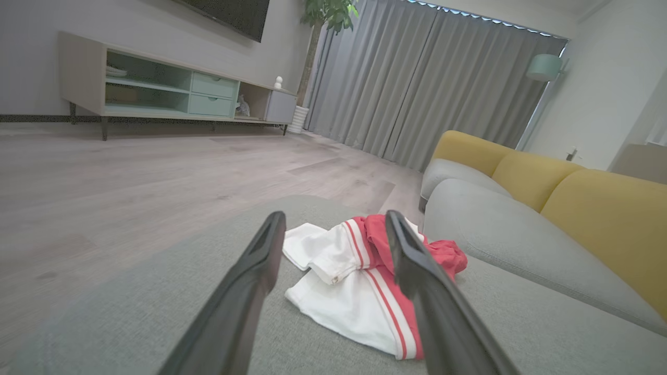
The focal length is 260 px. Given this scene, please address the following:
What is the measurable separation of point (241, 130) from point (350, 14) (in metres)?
2.214

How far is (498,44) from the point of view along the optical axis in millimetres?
3020

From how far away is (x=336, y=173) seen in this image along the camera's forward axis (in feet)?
7.129

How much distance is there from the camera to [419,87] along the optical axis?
341.1 cm

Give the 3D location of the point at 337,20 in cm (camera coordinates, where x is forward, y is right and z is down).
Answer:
(284.4, 4.6, -203.2)

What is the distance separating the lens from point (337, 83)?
147.05 inches

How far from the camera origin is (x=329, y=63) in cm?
370.7

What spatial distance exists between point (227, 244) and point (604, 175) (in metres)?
1.632

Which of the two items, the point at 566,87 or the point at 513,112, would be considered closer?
the point at 566,87

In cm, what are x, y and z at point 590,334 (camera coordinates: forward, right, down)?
(32.4, 35.0, 18.4)

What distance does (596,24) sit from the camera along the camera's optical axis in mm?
2248

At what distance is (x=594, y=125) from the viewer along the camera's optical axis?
5.769 feet

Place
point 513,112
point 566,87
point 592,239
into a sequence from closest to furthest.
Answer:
point 592,239 → point 566,87 → point 513,112

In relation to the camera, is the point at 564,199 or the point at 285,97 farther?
the point at 285,97

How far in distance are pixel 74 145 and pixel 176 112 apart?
0.632 m

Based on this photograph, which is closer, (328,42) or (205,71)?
(205,71)

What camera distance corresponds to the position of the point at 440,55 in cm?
324.5

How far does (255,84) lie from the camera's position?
2.284m

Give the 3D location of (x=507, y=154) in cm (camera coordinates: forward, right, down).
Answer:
(242.4, 169.0, -42.7)

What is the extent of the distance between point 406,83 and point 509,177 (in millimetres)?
2027

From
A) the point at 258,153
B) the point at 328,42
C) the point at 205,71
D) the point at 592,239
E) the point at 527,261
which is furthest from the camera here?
the point at 328,42

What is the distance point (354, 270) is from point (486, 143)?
2843 millimetres

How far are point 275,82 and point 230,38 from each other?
2.343 feet
